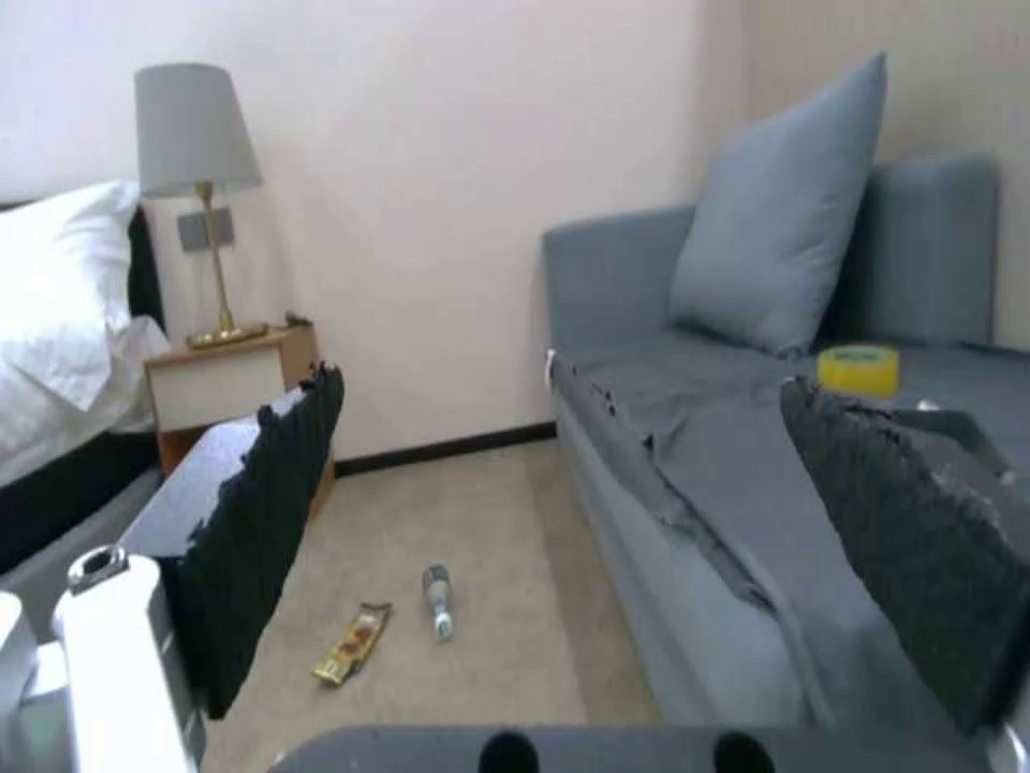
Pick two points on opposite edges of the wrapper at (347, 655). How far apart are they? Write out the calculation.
Physical size ≈ 20.1 cm
Edges: (326, 684), (385, 603)
Size in pixels = √((385 − 326)² + (684 − 603)²) = 100 px
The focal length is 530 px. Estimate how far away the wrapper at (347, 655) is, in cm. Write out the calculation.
Depth = focal length × physical size / size in pixels = 530 × 20.1 / 100 = 106.5 cm
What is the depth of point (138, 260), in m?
1.721
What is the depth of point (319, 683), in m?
0.982
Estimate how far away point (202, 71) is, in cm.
144.5
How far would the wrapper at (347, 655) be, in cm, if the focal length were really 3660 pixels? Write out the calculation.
Depth = focal length × physical size / size in pixels = 3660 × 20.1 / 100 = 735.7 cm
